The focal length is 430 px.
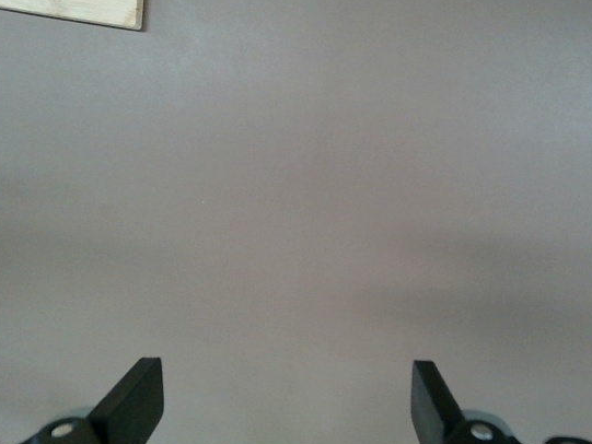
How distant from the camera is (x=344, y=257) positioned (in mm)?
573

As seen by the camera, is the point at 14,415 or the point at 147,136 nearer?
the point at 147,136

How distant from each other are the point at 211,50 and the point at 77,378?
1.710 ft

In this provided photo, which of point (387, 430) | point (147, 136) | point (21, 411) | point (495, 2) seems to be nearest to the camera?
point (495, 2)

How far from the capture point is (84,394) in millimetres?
665

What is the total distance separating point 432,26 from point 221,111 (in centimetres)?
27.9

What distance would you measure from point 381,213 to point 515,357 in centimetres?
28.4

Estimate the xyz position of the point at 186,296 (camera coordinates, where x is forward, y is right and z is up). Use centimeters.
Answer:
(61.0, -15.4, -10.6)

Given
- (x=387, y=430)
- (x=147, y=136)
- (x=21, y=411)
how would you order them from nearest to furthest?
1. (x=147, y=136)
2. (x=387, y=430)
3. (x=21, y=411)

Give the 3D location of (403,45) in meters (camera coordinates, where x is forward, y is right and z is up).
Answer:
(0.502, 0.130, 0.215)

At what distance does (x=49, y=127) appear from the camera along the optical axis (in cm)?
57.1

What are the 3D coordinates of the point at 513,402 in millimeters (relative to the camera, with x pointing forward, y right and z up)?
(598, 317, -264)

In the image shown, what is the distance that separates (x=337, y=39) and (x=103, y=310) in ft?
1.620

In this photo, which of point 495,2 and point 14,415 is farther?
point 14,415

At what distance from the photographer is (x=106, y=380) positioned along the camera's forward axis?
65.5 cm

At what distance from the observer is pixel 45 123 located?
570mm

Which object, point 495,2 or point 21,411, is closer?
point 495,2

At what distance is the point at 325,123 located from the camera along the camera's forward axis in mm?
534

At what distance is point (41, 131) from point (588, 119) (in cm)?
70.3

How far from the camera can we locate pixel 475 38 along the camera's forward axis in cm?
49.2

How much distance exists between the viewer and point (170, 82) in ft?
1.778

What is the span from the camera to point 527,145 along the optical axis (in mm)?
514

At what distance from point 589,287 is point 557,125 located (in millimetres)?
225
